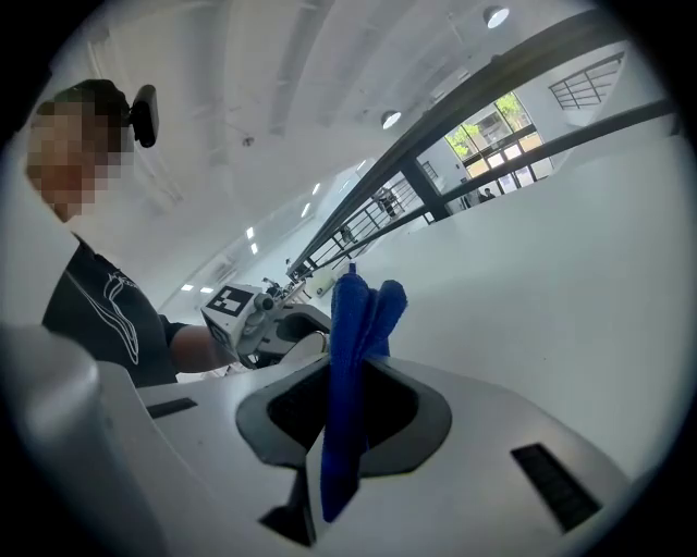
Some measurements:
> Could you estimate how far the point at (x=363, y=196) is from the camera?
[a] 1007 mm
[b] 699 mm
[b]
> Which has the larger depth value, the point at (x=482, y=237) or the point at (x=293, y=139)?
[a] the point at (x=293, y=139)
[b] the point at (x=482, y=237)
[a]
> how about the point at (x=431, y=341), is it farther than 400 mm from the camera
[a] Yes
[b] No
[b]
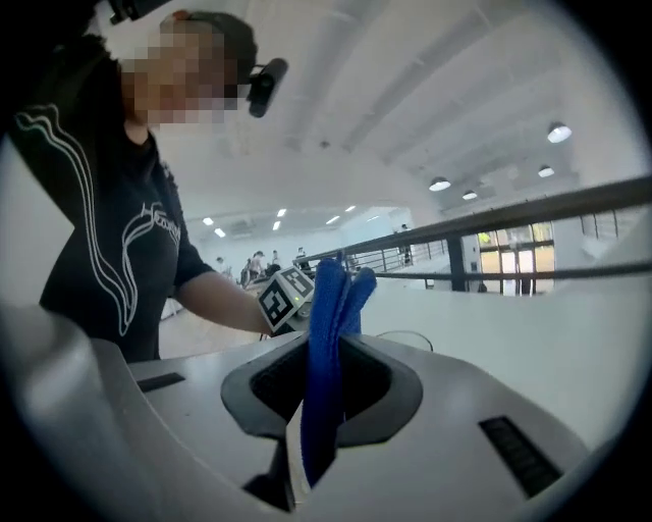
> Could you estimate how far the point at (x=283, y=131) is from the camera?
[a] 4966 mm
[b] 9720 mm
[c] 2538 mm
[c]
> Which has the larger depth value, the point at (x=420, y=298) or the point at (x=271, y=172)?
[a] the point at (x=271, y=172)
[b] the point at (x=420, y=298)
[a]
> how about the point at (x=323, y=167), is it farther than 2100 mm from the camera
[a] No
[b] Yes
[b]
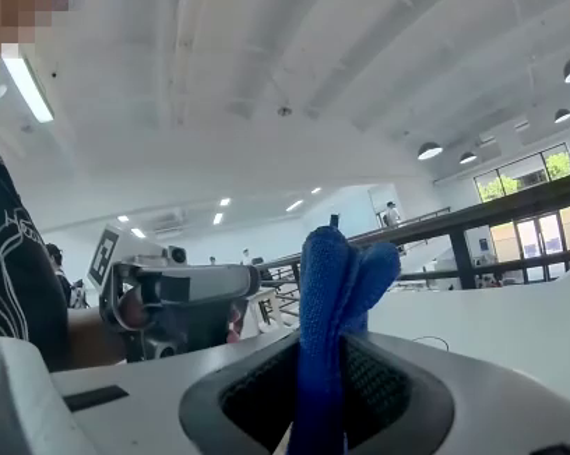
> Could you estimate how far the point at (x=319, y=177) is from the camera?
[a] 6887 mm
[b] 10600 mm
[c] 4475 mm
[c]
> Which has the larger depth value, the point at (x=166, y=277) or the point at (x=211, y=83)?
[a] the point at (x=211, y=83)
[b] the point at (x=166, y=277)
[a]
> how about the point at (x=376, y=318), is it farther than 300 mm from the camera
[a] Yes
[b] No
[a]
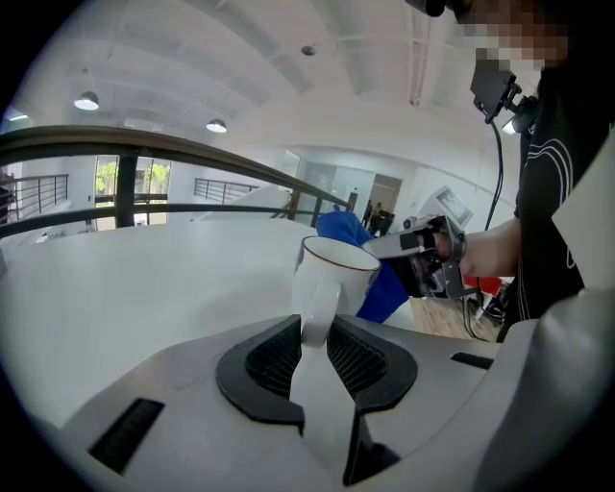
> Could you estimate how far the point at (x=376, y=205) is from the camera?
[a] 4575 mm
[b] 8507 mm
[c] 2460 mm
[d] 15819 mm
[a]
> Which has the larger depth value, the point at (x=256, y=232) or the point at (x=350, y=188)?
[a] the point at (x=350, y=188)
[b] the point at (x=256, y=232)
[a]
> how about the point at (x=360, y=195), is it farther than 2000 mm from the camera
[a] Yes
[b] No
[a]
